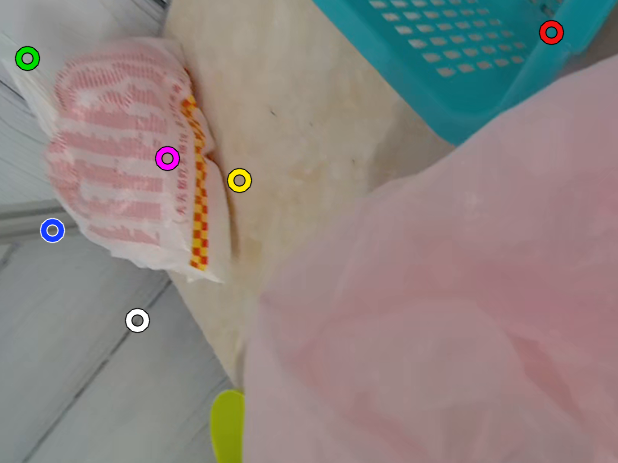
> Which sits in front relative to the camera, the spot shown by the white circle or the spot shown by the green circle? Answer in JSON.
{"result": "spot shown by the green circle"}
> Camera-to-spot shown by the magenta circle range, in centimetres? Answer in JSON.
{"result_cm": 50.6}
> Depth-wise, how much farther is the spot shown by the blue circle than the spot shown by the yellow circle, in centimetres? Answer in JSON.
{"result_cm": 18.8}
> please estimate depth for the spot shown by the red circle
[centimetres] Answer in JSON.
{"result_cm": 16.4}
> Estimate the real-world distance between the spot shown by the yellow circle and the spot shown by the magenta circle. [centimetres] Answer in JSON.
{"result_cm": 5.9}
